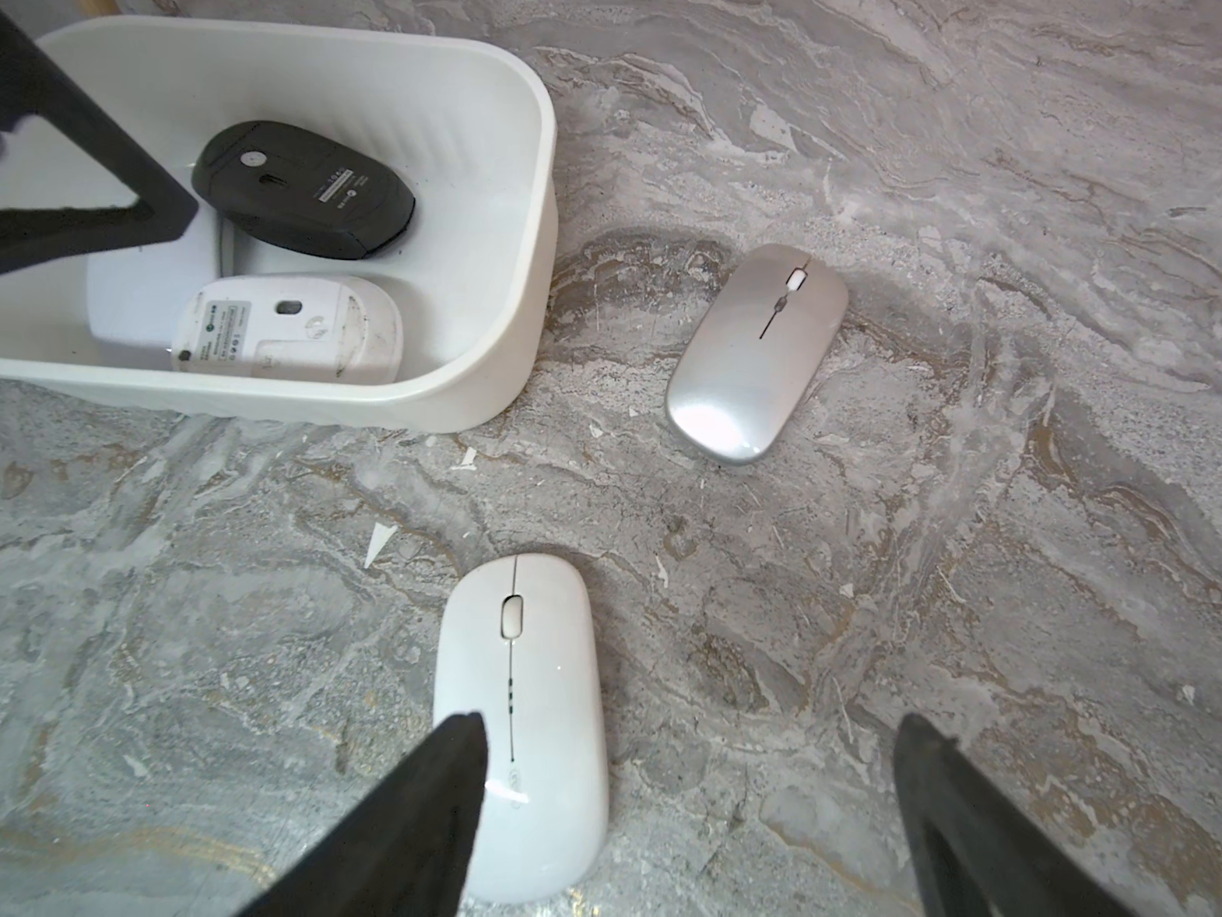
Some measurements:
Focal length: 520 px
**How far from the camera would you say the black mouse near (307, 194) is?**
251 millimeters.

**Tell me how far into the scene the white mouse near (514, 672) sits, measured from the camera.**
190 millimeters.

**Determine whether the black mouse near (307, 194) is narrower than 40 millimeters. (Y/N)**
N.

